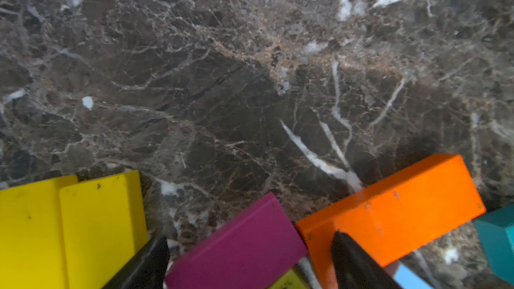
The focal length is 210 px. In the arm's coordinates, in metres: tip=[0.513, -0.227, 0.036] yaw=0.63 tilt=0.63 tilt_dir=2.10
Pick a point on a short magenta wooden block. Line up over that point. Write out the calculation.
Short magenta wooden block: pixel (234, 257)
Going straight down, the gripper lands at: (246, 242)
Offset right in the picture ≈ -0.006 m
Offset up in the picture ≈ -0.007 m
Picture right, in the arm's axes = (cos(yaw), sin(yaw)) = (cos(0.63), sin(0.63)) = (0.808, 0.589)
Picture up, in the arm's axes = (-sin(yaw), cos(yaw)) = (-0.589, 0.808)
Move = offset right × picture right + offset up × picture up = -0.006 × (0.808, 0.589) + (-0.007) × (-0.589, 0.808) = (-0.001, -0.009) m
New position = tip + move = (0.513, -0.227) + (-0.001, -0.009) = (0.512, -0.236) m
Distance to move = √((-0.001)² + (-0.009)²) = 0.009 m
Already lined up (within 0.02 m)? 0.009 < 0.02, so yes
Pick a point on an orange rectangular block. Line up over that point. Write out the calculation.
Orange rectangular block: pixel (396, 210)
Going straight down, the gripper lands at: (246, 242)
Offset right in the picture ≈ 0.071 m
Offset up in the picture ≈ 0.011 m
Picture right, in the arm's axes = (cos(yaw), sin(yaw)) = (cos(0.63), sin(0.63)) = (0.808, 0.589)
Picture up, in the arm's axes = (-sin(yaw), cos(yaw)) = (-0.589, 0.808)
Move = offset right × picture right + offset up × picture up = 0.071 × (0.808, 0.589) + 0.011 × (-0.589, 0.808) = (0.051, 0.051) m
New position = tip + move = (0.513, -0.227) + (0.051, 0.051) = (0.564, -0.176) m
Distance to move = √(0.051² + 0.051²) = 0.072 m
Already lined up (within 0.02 m)? 0.072 ≥ 0.02, so no
